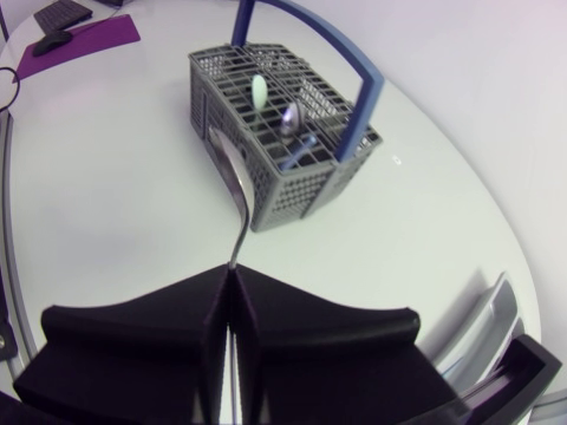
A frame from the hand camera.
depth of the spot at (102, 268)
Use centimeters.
approx. 24.3 cm
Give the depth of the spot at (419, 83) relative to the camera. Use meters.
approx. 0.594 m
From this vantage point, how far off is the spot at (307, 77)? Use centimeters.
approx. 30.9 cm
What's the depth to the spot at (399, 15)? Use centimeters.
approx. 51.9 cm
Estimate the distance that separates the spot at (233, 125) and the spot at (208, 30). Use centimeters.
approx. 51.7 cm
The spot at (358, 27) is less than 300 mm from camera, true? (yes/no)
no
